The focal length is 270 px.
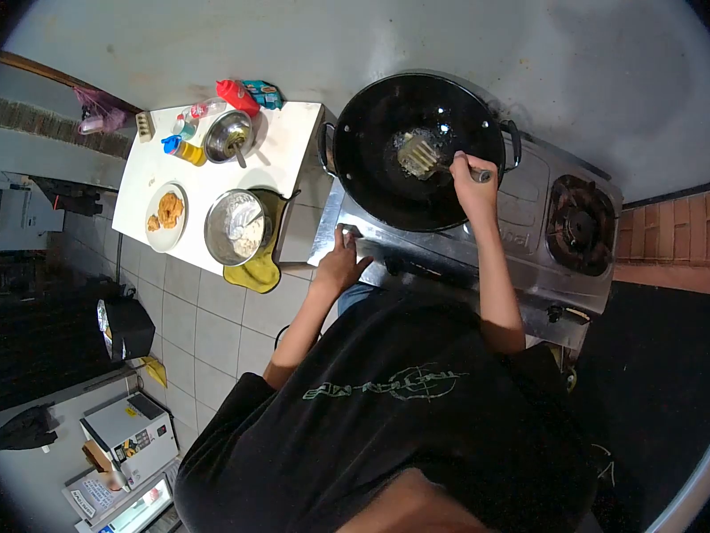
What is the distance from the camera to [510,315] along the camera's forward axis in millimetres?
356

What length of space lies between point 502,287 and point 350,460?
303 mm

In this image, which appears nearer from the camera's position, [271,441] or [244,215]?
[271,441]

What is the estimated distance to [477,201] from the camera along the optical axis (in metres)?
0.33

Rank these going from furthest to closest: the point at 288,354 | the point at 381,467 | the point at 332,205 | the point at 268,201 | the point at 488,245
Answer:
the point at 268,201, the point at 332,205, the point at 288,354, the point at 488,245, the point at 381,467

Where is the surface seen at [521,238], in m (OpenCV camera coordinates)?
(0.356, -0.060, 0.506)

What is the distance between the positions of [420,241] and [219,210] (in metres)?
0.58

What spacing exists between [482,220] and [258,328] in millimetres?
1579

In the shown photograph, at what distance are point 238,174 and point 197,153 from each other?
0.667 feet

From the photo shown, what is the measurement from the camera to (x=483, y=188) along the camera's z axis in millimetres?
328

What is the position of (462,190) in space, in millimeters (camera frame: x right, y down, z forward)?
(145, -103, 341)

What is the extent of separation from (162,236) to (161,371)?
5.537 ft

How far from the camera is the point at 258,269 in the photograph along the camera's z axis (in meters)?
0.77

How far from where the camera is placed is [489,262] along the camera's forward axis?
1.136ft

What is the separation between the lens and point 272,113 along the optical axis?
773mm

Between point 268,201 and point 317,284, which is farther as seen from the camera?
point 268,201

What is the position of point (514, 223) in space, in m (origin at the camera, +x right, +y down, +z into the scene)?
(0.339, -0.091, 0.506)

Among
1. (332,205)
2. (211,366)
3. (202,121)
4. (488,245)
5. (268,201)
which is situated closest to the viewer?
(488,245)

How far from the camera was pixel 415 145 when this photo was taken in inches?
20.22

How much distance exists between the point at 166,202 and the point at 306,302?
78.3 cm

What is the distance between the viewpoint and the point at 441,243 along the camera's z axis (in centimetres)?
53.9

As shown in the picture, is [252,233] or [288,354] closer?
[288,354]

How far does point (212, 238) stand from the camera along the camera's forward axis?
74.6cm
